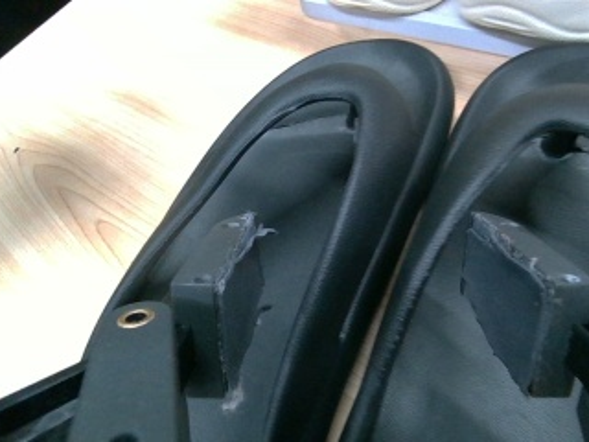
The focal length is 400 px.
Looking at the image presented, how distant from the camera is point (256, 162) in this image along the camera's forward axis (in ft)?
0.667

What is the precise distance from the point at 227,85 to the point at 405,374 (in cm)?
21.0

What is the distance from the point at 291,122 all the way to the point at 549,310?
0.526ft

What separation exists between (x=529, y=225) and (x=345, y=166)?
84 mm

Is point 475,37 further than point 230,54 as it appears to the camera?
No

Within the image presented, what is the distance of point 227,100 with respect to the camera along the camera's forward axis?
0.261m

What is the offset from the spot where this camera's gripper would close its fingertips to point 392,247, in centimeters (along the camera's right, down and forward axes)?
(1.5, 0.3, 2.4)

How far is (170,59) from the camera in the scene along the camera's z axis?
12.05 inches

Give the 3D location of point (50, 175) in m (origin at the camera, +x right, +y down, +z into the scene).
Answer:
(-0.162, -0.030, 0.281)

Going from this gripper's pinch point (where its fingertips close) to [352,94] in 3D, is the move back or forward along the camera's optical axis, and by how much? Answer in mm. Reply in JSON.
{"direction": "forward", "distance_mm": 34}

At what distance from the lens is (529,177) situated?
0.153 metres

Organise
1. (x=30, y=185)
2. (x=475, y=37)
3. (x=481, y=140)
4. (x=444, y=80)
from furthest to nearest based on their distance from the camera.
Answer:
(x=30, y=185) > (x=475, y=37) > (x=444, y=80) > (x=481, y=140)

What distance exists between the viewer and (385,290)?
0.140m

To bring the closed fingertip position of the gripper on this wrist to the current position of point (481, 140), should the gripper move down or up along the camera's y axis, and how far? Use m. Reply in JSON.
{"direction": "up", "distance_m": 0.032}

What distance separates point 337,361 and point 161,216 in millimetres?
142

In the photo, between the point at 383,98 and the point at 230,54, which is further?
the point at 230,54

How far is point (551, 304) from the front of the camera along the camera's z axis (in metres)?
0.066

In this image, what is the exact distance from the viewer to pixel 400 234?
137 millimetres

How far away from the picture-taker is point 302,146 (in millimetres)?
199

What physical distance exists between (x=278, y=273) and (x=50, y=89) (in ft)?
0.916

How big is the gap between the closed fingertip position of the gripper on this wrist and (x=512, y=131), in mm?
57

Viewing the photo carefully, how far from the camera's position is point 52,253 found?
0.243 meters

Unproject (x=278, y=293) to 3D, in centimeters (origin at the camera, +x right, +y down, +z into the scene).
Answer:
(-0.6, 3.1, 17.4)

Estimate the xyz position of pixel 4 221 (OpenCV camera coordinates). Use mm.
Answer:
(-184, 1, 272)

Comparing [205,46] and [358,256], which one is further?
[205,46]

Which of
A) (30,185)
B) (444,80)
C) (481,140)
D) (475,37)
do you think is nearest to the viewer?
(481,140)

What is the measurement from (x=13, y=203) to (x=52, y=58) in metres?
0.159
